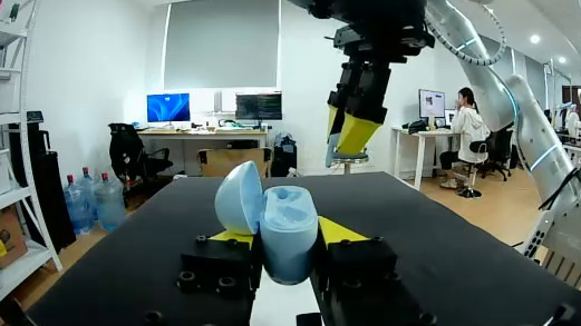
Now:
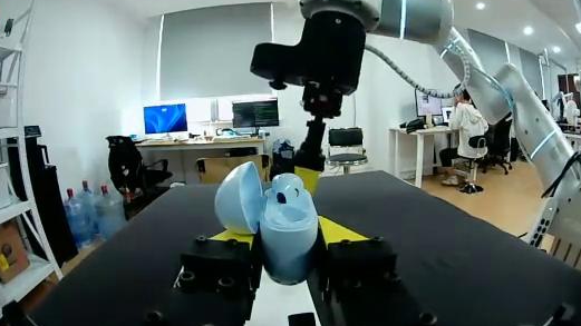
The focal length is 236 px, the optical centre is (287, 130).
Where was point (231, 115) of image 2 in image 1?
[234, 106]
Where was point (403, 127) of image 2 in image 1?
[405, 127]
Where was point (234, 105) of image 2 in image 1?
[238, 96]
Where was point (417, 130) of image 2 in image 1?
[419, 132]
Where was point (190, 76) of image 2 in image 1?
[194, 66]
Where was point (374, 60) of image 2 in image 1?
hidden
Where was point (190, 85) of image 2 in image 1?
[194, 74]
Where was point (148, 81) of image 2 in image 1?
[153, 70]
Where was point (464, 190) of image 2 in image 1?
[462, 194]
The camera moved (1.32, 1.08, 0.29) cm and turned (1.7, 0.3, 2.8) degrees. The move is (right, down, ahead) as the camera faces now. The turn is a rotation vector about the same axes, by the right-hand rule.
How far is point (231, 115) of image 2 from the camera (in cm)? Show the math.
In image 1: (234, 106)
Lens distortion: small
Corrected for the turn = (234, 106) rotated by (-1.7, -0.3, -2.8) degrees = (232, 116)
Shift in x = 232 − 231 = 1 px, too small to triangulate
Depth ≈ 276.2 cm
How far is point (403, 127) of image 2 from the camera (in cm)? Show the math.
In image 1: (405, 127)
Lens distortion: too large to triangulate
Depth ≈ 241.7 cm
